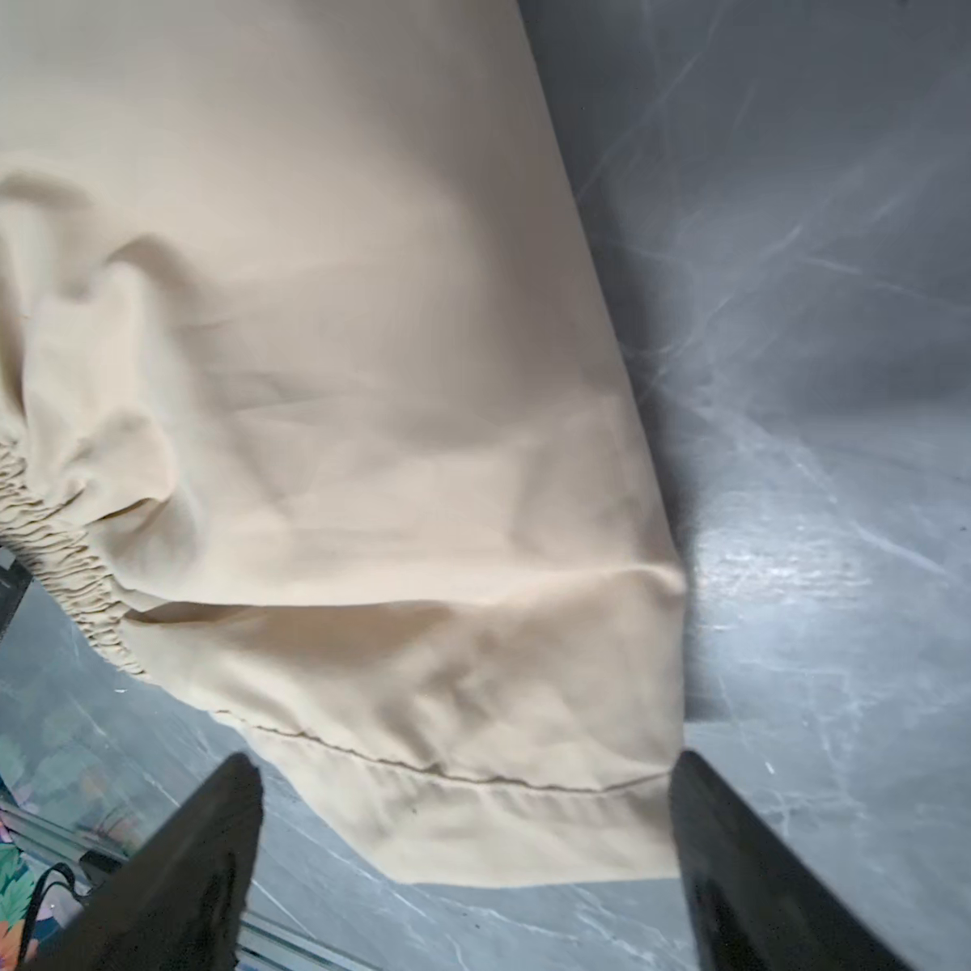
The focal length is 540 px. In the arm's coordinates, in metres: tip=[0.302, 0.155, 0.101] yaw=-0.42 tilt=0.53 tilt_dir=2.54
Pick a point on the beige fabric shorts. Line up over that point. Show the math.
Beige fabric shorts: pixel (318, 379)
Spot straight below the gripper: (558, 606)
Offset right in the picture ~ -0.055 m
Offset up in the picture ~ 0.053 m
Picture right, in the arm's axes = (cos(yaw), sin(yaw)) = (cos(-0.42), sin(-0.42)) = (0.913, -0.408)
Picture up, in the arm's axes = (-sin(yaw), cos(yaw)) = (0.408, 0.913)
Move = offset right * picture right + offset up * picture up = -0.055 * (0.913, -0.408) + 0.053 * (0.408, 0.913) = (-0.029, 0.071) m
New position = tip + move = (0.302, 0.155) + (-0.029, 0.071) = (0.273, 0.226) m
Distance to move = sqrt((-0.029)**2 + 0.071**2) = 0.077 m
Already lined up (within 0.02 m)? 0.077 >= 0.02, so no
